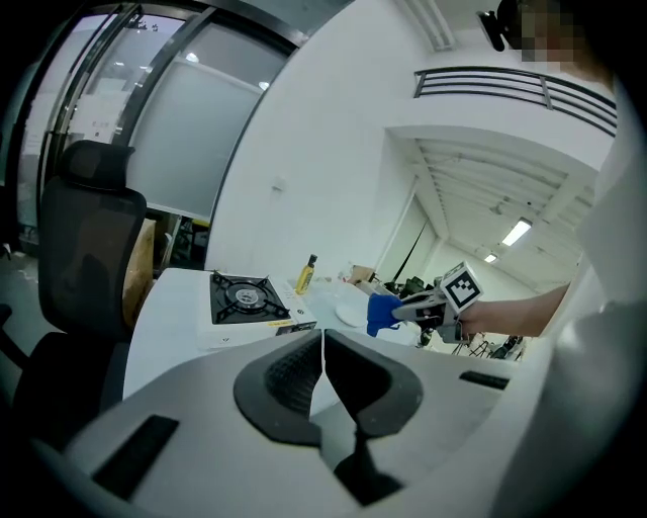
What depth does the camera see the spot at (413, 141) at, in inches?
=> The spot at (413, 141) sits about 61.1in away.
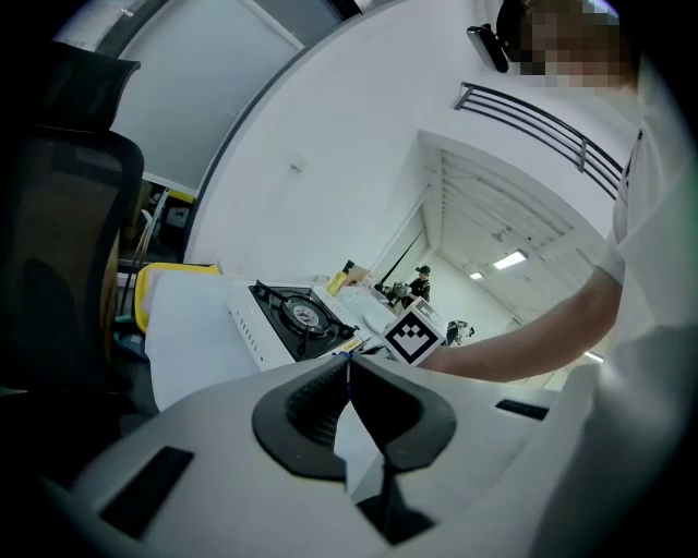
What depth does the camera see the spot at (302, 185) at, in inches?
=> The spot at (302, 185) sits about 39.0in away.
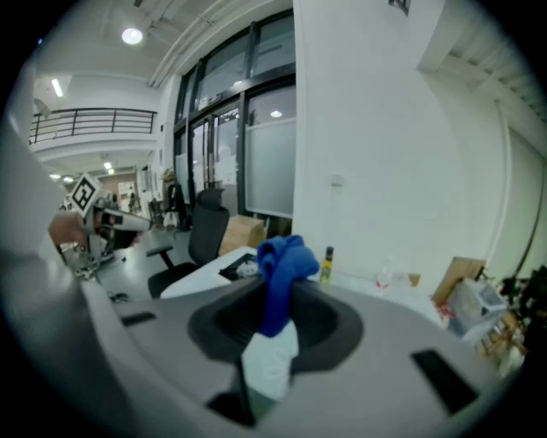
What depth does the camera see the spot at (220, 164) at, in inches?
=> The spot at (220, 164) sits about 81.5in away.
